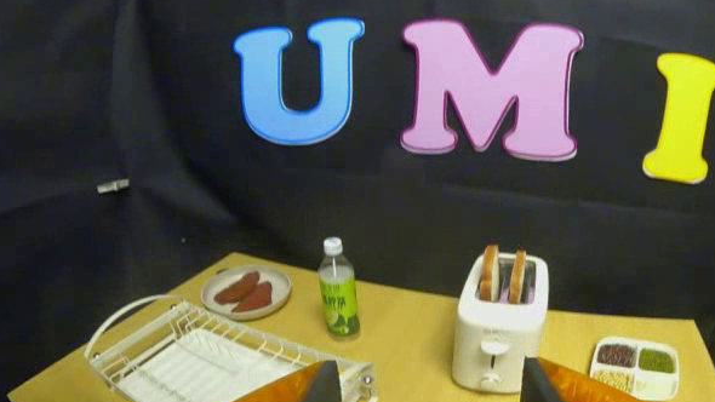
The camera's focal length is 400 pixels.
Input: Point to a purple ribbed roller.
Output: I can't answer that: there isn't a purple ribbed roller in the photo.
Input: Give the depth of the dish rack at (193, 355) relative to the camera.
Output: 0.603 metres, roughly.
